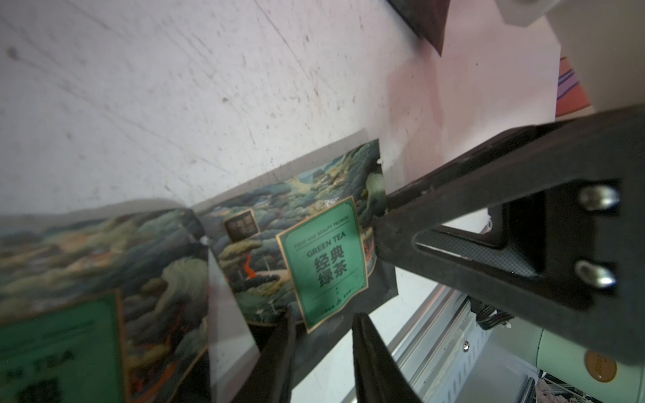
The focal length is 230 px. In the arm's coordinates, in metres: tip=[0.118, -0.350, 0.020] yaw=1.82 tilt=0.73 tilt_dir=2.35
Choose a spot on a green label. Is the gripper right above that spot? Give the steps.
Green label: at (324, 272)
Where the gripper would land: (312, 315)
Offset right in the image: about 0.006 m
Offset up in the image: about 0.018 m
Image right, in the arm's axes = (cos(yaw), sin(yaw)) = (cos(1.82), sin(1.82)) = (-0.247, 0.969)
Image up, in the arm's axes = (-sin(yaw), cos(yaw)) = (-0.969, -0.247)
Move = offset right * image right + offset up * image up = 0.006 * (-0.247, 0.969) + 0.018 * (-0.969, -0.247) = (-0.019, 0.001) m
Target = tip + move = (0.118, -0.350) + (-0.019, 0.001) = (0.099, -0.349) m
Length of the move = sqrt((-0.019)^2 + 0.001^2) = 0.019 m
Lined up (within 0.02 m)? 0.019 < 0.02, so yes
